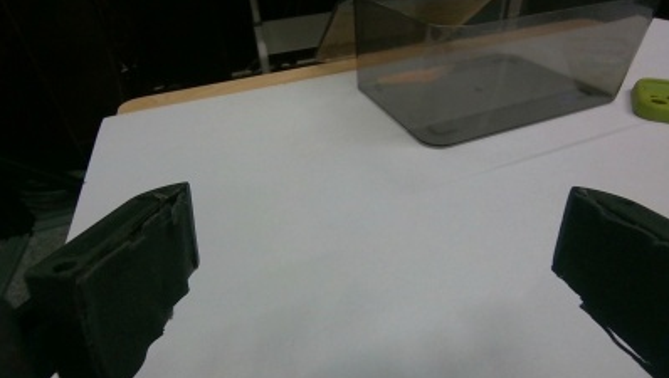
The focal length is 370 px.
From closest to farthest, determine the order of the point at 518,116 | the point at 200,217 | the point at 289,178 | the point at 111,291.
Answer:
1. the point at 111,291
2. the point at 200,217
3. the point at 289,178
4. the point at 518,116

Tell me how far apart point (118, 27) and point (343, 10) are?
1.455m

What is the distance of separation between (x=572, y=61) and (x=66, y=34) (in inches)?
49.48

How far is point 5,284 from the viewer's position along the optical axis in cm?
101.0

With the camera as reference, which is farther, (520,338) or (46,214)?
(46,214)

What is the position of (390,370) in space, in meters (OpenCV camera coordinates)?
(0.026, 0.083, 0.166)

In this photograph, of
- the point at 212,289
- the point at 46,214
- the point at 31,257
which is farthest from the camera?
the point at 46,214

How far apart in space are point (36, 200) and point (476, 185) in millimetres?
1480

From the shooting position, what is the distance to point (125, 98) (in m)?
1.213

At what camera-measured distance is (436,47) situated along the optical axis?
25.8 cm

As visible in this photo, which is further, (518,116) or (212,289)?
(518,116)

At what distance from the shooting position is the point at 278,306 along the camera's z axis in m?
0.196

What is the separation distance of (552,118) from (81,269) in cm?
37.6

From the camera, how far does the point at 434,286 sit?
200mm

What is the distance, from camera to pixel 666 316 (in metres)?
0.063

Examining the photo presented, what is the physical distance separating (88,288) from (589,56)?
37.9 centimetres

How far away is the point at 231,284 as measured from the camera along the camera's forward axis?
0.210 m

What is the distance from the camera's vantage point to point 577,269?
0.270ft

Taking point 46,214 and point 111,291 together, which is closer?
point 111,291

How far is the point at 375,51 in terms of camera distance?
345 millimetres

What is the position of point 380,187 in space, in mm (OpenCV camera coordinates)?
(35, -1, 271)

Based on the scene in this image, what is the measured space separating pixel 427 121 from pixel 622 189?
0.146 meters

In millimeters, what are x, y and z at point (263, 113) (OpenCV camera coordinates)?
(-74, -79, 380)
